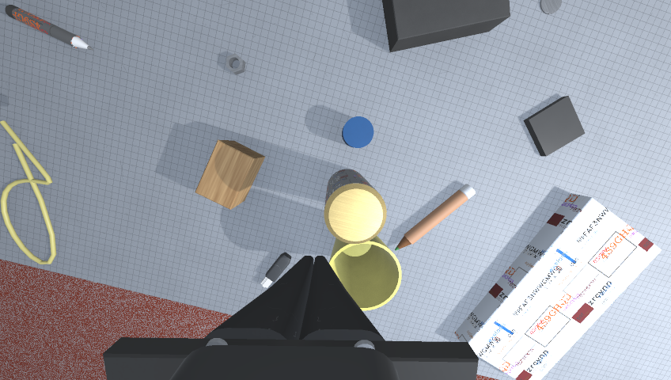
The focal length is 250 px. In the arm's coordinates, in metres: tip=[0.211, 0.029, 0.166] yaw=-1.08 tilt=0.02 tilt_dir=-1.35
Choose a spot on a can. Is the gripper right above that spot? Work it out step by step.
Can: at (353, 207)
Spot straight below the gripper: (325, 187)
Gap right in the picture ≈ 0.026 m
Gap up in the picture ≈ 0.006 m, after correcting for the viewing angle (in raw pixels, the point is below the landing spot)
Picture right, in the arm's axes = (cos(yaw), sin(yaw)) = (cos(-1.08), sin(-1.08)) = (0.471, -0.882)
Picture up, in the arm's axes = (-sin(yaw), cos(yaw)) = (0.882, 0.471)
Move = gap right * picture right + gap up * picture up = 0.026 * (0.471, -0.882) + 0.006 * (0.882, 0.471) = (0.018, -0.020) m
New position = tip + move = (0.211, 0.029) + (0.018, -0.020) = (0.229, 0.009) m
Length of the move = sqrt(0.018^2 + (-0.020)^2) = 0.027 m
Lined up (within 0.02 m)? 0.027 >= 0.02, so no
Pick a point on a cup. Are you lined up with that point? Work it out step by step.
Cup: at (367, 271)
Spot straight below the gripper: (325, 187)
Gap right in the picture ≈ 0.054 m
Gap up in the picture ≈ -0.099 m
Picture right, in the arm's axes = (cos(yaw), sin(yaw)) = (cos(-1.08), sin(-1.08)) = (0.471, -0.882)
Picture up, in the arm's axes = (-sin(yaw), cos(yaw)) = (0.882, 0.471)
Move = gap right * picture right + gap up * picture up = 0.054 * (0.471, -0.882) + (-0.099) * (0.882, 0.471) = (-0.062, -0.094) m
New position = tip + move = (0.211, 0.029) + (-0.062, -0.094) = (0.149, -0.065) m
Length of the move = sqrt((-0.062)^2 + (-0.094)^2) = 0.113 m
Lined up (within 0.02 m)? 0.113 >= 0.02, so no
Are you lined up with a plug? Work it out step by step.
Plug: at (276, 269)
Spot straight below the gripper: (325, 187)
Gap right in the picture ≈ -0.067 m
Gap up in the picture ≈ -0.112 m
Picture right, in the arm's axes = (cos(yaw), sin(yaw)) = (cos(-1.08), sin(-1.08)) = (0.471, -0.882)
Picture up, in the arm's axes = (-sin(yaw), cos(yaw)) = (0.882, 0.471)
Move = gap right * picture right + gap up * picture up = -0.067 * (0.471, -0.882) + (-0.112) * (0.882, 0.471) = (-0.130, 0.006) m
New position = tip + move = (0.211, 0.029) + (-0.130, 0.006) = (0.081, 0.035) m
Length of the move = sqrt((-0.130)^2 + 0.006^2) = 0.130 m
Lined up (within 0.02 m)? 0.130 >= 0.02, so no
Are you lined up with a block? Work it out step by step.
Block: at (229, 173)
Spot straight below the gripper: (325, 187)
Gap right in the picture ≈ -0.108 m
Gap up in the picture ≈ 0.024 m
Picture right, in the arm's axes = (cos(yaw), sin(yaw)) = (cos(-1.08), sin(-1.08)) = (0.471, -0.882)
Picture up, in the arm's axes = (-sin(yaw), cos(yaw)) = (0.882, 0.471)
Move = gap right * picture right + gap up * picture up = -0.108 * (0.471, -0.882) + 0.024 * (0.882, 0.471) = (-0.030, 0.107) m
New position = tip + move = (0.211, 0.029) + (-0.030, 0.107) = (0.181, 0.136) m
Length of the move = sqrt((-0.030)^2 + 0.107^2) = 0.111 m
Lined up (within 0.02 m)? 0.111 >= 0.02, so no
